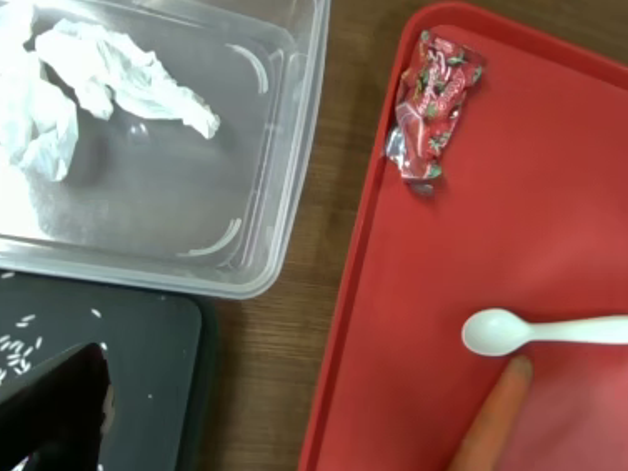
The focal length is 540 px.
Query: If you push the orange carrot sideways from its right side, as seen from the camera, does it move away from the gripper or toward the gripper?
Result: toward the gripper
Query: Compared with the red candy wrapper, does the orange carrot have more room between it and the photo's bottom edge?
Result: no
